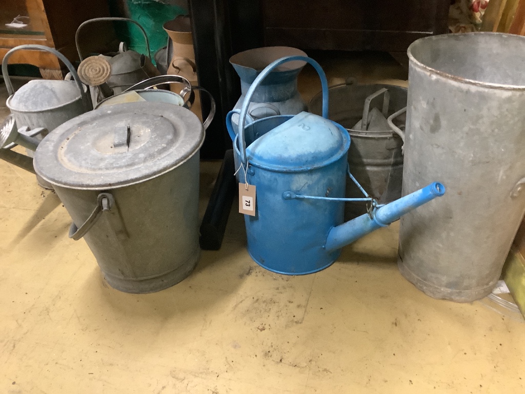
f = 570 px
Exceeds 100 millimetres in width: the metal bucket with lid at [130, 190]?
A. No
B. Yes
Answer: B
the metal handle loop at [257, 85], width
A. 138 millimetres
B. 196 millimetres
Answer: B
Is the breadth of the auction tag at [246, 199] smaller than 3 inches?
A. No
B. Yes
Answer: B
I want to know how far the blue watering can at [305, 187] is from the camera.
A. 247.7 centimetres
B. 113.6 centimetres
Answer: B
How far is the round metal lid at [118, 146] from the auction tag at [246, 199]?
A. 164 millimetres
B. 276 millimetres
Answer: B
